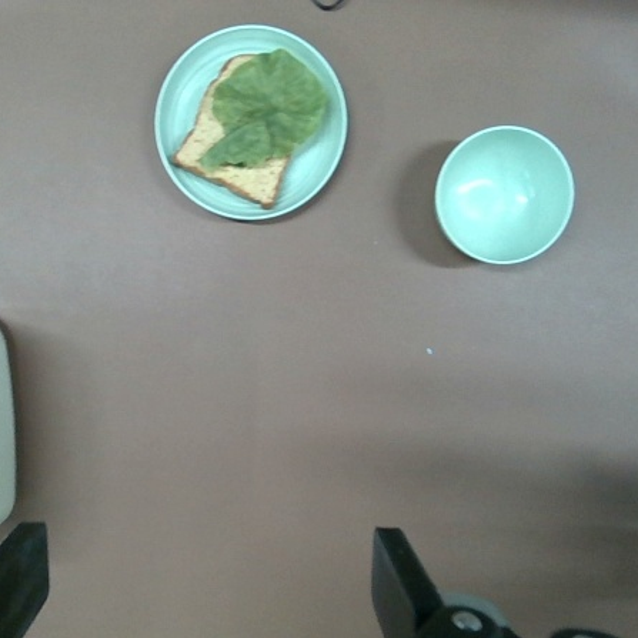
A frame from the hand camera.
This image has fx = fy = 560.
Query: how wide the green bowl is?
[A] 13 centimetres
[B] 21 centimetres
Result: A
